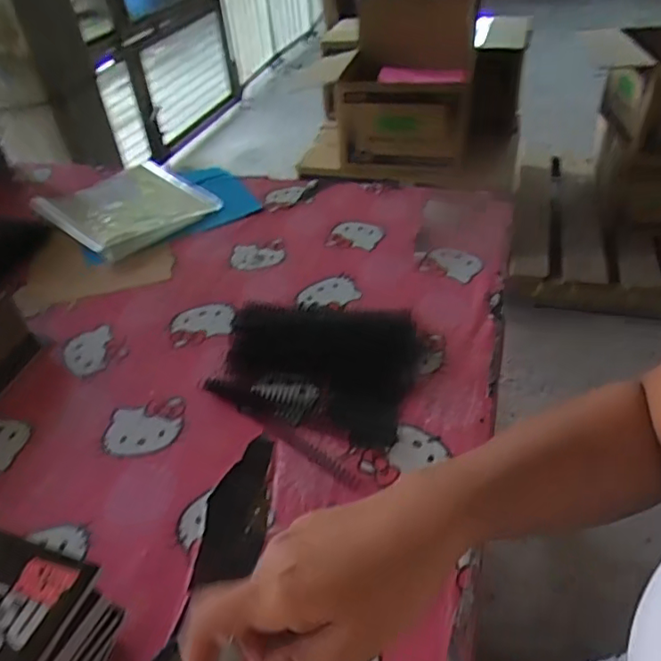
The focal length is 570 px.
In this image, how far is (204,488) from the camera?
20.86 inches

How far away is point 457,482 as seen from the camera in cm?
29.2

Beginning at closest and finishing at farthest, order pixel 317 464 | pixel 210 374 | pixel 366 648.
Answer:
pixel 366 648 < pixel 317 464 < pixel 210 374

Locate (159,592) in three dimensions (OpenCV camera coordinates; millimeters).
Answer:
(-136, 208, 455)

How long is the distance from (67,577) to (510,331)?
166.1cm

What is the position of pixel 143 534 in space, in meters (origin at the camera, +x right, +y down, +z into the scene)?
(-0.163, 0.178, 0.500)

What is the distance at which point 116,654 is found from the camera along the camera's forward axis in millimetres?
423

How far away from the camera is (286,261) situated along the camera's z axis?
0.805m

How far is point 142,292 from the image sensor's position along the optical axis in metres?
0.758

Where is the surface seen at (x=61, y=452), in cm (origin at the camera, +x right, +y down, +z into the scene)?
(-27.4, 12.4, 58.4)

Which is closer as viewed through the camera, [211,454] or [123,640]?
[123,640]

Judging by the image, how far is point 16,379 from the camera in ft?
2.175

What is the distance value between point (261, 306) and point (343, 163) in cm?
142.6

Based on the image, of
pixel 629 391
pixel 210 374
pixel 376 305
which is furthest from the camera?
pixel 376 305

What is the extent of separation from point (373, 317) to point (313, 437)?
0.627 feet

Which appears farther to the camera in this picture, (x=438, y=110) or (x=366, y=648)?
(x=438, y=110)

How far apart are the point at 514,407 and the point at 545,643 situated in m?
0.781

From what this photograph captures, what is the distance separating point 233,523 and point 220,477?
0.152ft

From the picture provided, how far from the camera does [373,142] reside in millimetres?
1929

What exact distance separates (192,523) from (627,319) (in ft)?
5.739

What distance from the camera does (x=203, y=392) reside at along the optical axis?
608 mm

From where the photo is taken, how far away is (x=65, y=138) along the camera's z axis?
204.1 cm

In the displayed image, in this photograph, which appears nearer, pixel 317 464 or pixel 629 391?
pixel 629 391
